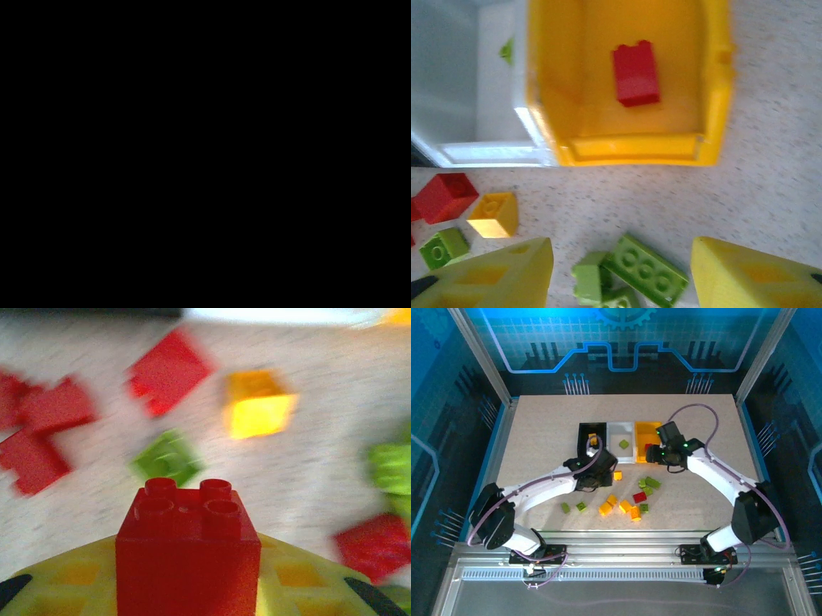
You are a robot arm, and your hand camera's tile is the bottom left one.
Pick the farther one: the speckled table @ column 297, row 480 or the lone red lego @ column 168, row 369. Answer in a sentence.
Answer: In terms of distance to the camera, between the speckled table @ column 297, row 480 and the lone red lego @ column 168, row 369 the larger belongs to the speckled table.
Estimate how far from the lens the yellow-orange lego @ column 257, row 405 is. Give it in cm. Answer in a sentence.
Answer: The yellow-orange lego @ column 257, row 405 appears at a camera distance of 16.2 cm.
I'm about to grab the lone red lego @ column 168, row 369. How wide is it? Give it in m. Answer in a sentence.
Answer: For the lone red lego @ column 168, row 369, the width is 0.040 m.
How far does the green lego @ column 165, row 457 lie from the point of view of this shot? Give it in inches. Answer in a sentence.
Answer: The camera sees the green lego @ column 165, row 457 at a depth of 6.4 in.
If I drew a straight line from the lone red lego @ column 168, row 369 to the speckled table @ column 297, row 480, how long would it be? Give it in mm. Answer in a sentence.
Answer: A straight line from the lone red lego @ column 168, row 369 to the speckled table @ column 297, row 480 would be 120 mm long.
